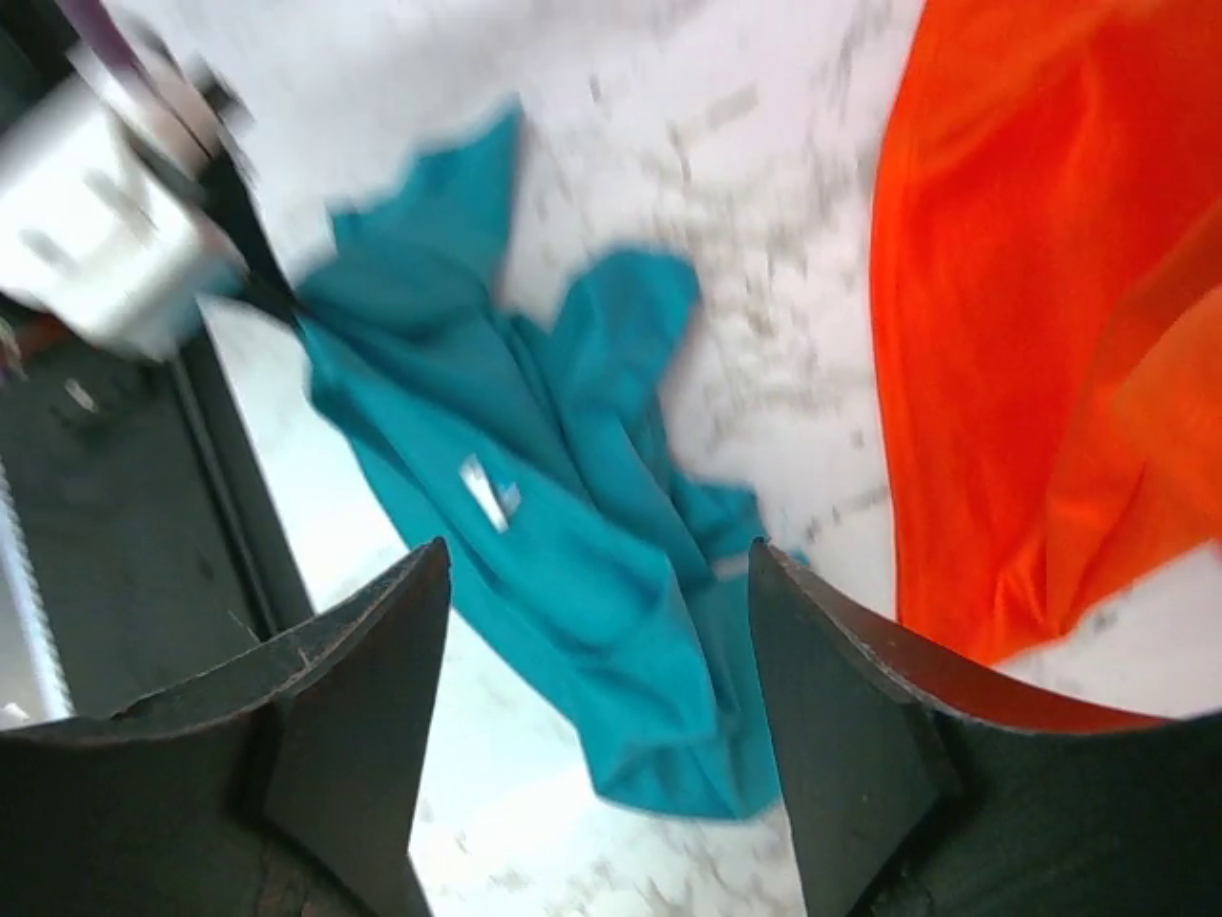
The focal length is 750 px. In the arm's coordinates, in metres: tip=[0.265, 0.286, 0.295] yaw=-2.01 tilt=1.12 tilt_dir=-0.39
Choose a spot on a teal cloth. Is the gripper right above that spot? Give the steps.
Teal cloth: at (600, 597)
Going straight down, the gripper lands at: (641, 612)
Error right in the image ≈ -0.019 m
Error up in the image ≈ 0.007 m
Image right, in the arm's axes = (cos(yaw), sin(yaw)) = (cos(-2.01), sin(-2.01)) = (-0.425, -0.905)
Image up, in the arm's axes = (-sin(yaw), cos(yaw)) = (0.905, -0.425)
Move = error right × image right + error up × image up = -0.019 × (-0.425, -0.905) + 0.007 × (0.905, -0.425) = (0.014, 0.014) m
Goal = tip + move = (0.265, 0.286) + (0.014, 0.014) = (0.279, 0.300) m
Length of the move = √(0.014² + 0.014²) = 0.01980 m
Lined up (within 0.02 m)? 0.01980 < 0.02, so yes
